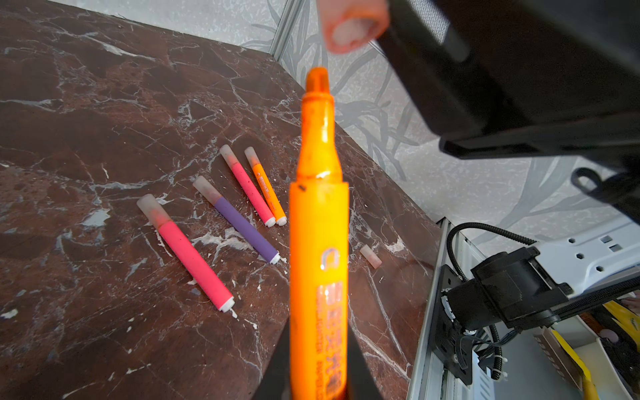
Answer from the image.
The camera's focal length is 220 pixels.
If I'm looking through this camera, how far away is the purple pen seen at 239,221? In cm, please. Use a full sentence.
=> The purple pen seen at 239,221 is at a depth of 26.4 centimetres.
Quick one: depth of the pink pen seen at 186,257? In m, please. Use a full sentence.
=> Measured from the camera, the pink pen seen at 186,257 is 0.211 metres away.
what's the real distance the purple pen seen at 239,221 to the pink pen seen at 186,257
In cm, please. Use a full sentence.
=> The pink pen seen at 186,257 lies at a distance from the purple pen seen at 239,221 of about 6.7 centimetres.
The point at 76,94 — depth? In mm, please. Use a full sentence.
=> The range from the camera to the point at 76,94 is 265 millimetres.
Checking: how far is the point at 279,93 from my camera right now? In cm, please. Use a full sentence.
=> The depth of the point at 279,93 is 56.6 centimetres.
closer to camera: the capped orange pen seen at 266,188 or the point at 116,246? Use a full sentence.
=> For the capped orange pen seen at 266,188 versus the point at 116,246, closer to the camera is the point at 116,246.
